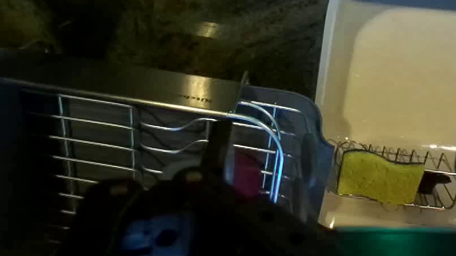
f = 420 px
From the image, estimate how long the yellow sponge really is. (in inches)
4.5 inches

